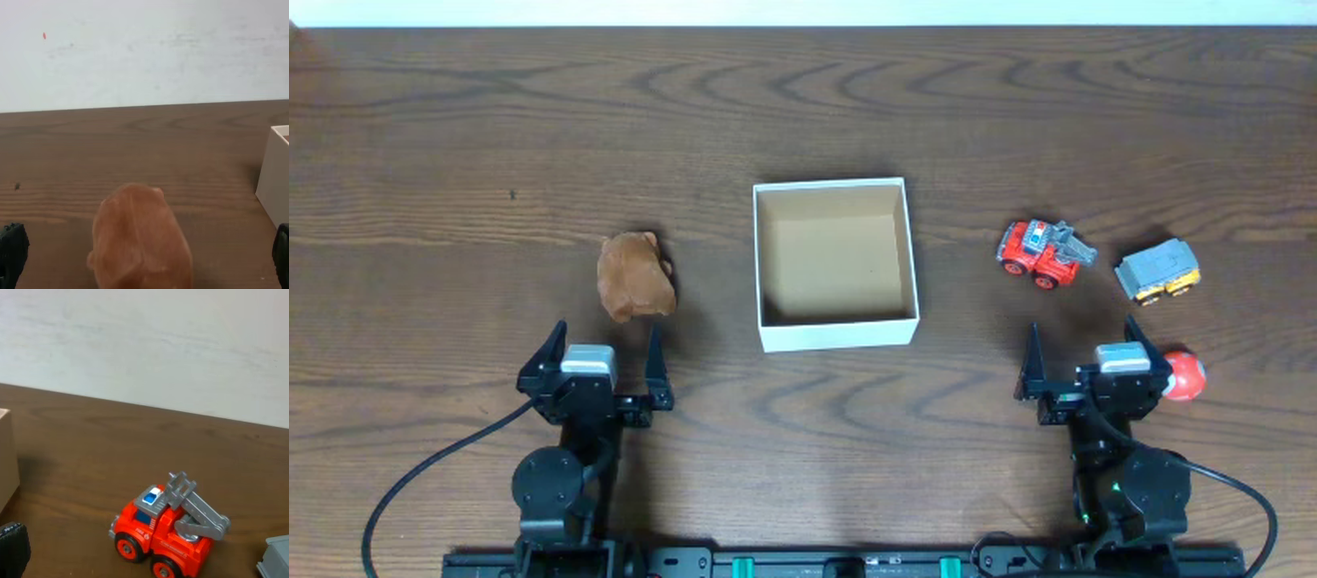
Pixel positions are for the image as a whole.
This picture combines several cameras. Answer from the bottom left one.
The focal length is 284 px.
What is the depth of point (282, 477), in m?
0.453
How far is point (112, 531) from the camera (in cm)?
28.6
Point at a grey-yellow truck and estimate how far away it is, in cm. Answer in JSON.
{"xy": [282, 560], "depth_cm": 23.6}
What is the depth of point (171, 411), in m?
0.608
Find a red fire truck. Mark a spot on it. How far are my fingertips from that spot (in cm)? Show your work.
Where the fingertips would meet: pixel (158, 549), depth ≈ 9.5 cm
Red fire truck: pixel (166, 529), depth ≈ 25.3 cm
Ahead = object depth - fingertip depth = 25.3 - 9.5 = 15.8 cm
Right of the fingertips ≈ 0.7 cm
Down from the fingertips ≈ 4.1 cm
Distance = √(ahead² + right² + down²) = √(15.8² + 0.7² + 4.1²) = 16.3 cm
